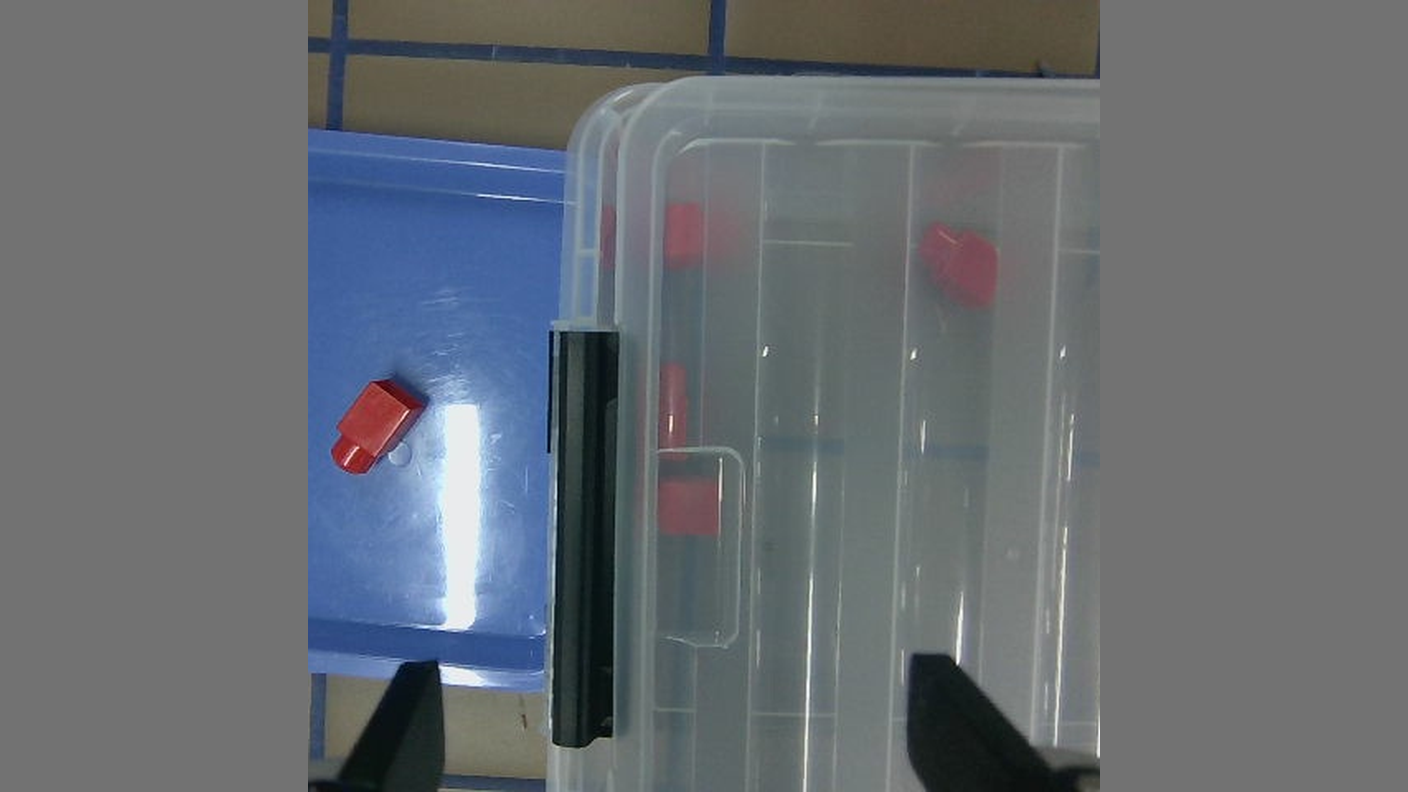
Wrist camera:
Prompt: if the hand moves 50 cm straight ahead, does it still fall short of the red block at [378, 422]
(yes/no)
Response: No

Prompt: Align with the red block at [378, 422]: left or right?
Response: Left

